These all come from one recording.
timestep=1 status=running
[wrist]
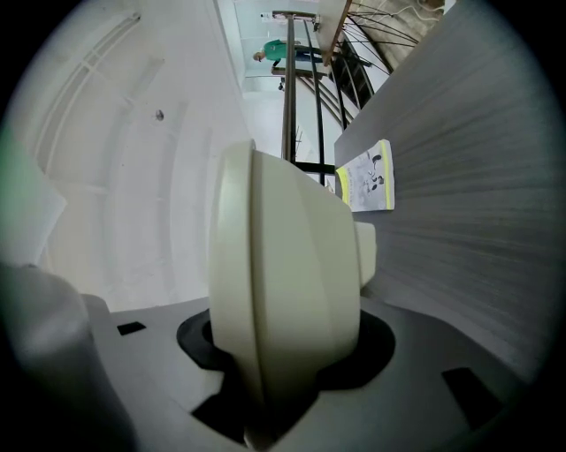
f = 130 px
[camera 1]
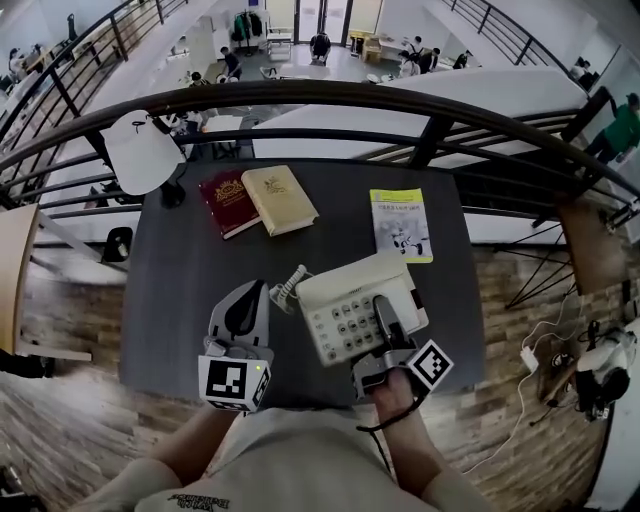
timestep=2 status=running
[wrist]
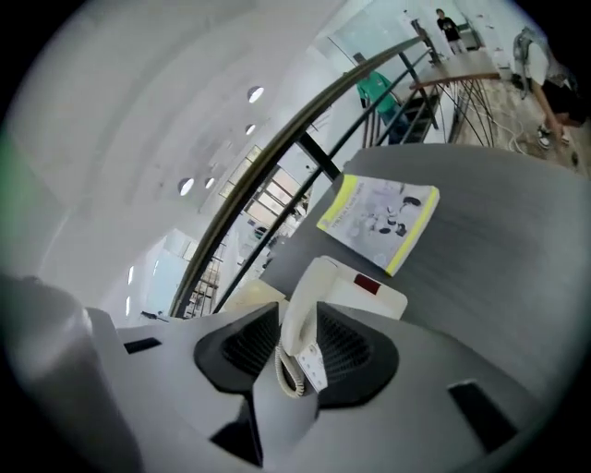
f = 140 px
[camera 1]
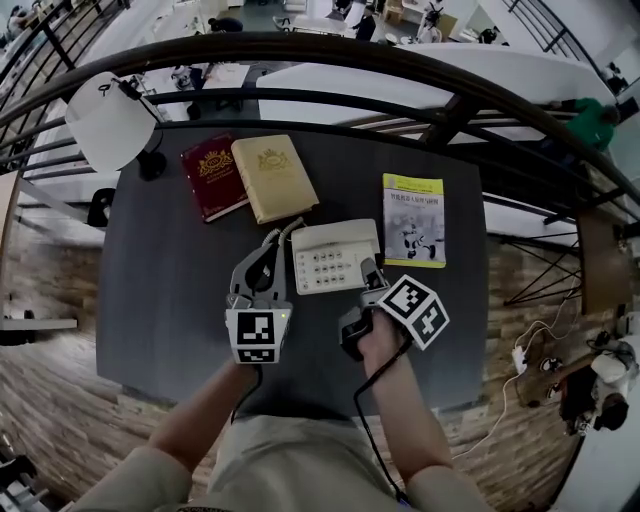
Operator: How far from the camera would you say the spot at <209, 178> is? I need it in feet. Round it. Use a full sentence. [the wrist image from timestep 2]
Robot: From where the picture was taken, the spot at <209, 178> is about 16ft away.
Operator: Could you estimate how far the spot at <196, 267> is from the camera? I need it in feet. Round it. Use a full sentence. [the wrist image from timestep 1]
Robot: The picture puts the spot at <196, 267> at a depth of 11ft.
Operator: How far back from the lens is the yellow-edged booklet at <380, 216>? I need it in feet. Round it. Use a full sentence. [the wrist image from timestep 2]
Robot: Measured from the camera, the yellow-edged booklet at <380, 216> is 1ft away.
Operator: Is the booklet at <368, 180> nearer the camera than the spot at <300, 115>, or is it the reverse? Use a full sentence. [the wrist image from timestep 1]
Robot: Checking the booklet at <368, 180> against the spot at <300, 115>, the one with less depth is the booklet at <368, 180>.
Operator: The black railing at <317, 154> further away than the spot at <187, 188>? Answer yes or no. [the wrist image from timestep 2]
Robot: no
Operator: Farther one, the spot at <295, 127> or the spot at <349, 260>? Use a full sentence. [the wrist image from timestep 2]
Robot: As for the spot at <295, 127> and the spot at <349, 260>, the farther away is the spot at <295, 127>.
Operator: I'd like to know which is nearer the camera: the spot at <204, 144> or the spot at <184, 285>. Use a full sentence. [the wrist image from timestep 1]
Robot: Of the spot at <204, 144> and the spot at <184, 285>, the lower depth value goes to the spot at <184, 285>.
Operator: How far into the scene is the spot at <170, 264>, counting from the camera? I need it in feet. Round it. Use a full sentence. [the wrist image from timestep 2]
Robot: Seen from the camera, the spot at <170, 264> lies at a depth of 13ft.
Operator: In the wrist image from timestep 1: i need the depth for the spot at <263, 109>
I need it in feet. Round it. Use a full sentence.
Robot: From the look of it, the spot at <263, 109> is 11ft from the camera.
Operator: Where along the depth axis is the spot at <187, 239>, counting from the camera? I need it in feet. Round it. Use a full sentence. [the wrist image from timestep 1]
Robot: Looking through the camera, the spot at <187, 239> is about 10ft away.
